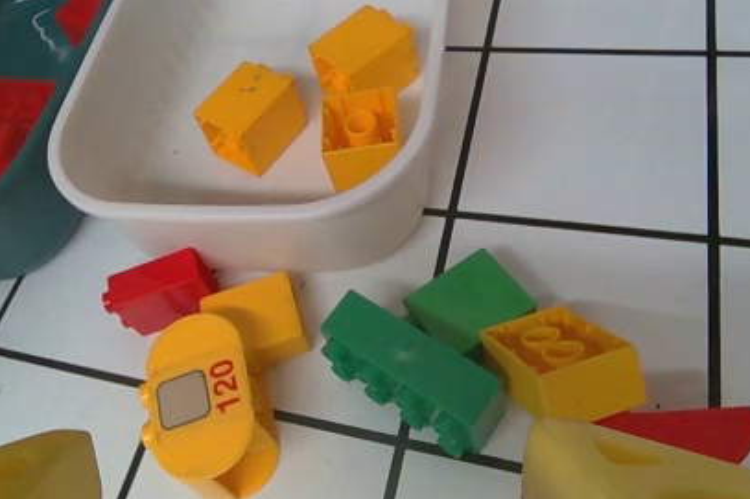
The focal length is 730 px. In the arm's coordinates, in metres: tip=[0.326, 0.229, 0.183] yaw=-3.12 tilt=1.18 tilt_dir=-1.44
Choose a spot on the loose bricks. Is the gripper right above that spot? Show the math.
Loose bricks: pixel (410, 371)
Going straight down, the gripper lands: below the picture
Gap right in the picture ≈ 0.001 m
Gap up in the picture ≈ 0.079 m
Picture right, in the arm's axes = (cos(yaw), sin(yaw)) = (cos(-3.12), sin(-3.12)) = (-1.000, -0.022)
Picture up, in the arm's axes = (-sin(yaw), cos(yaw)) = (0.022, -1.000)
Move = gap right · picture right + gap up · picture up = 0.001 · (-1.000, -0.022) + 0.079 · (0.022, -1.000) = (0.001, -0.079) m
Target = tip + move = (0.326, 0.229) + (0.001, -0.079) = (0.327, 0.150) m
Length of the move = √(0.001² + (-0.079)²) = 0.079 m
Lined up (within 0.02 m)? 0.079 ≥ 0.02, so no
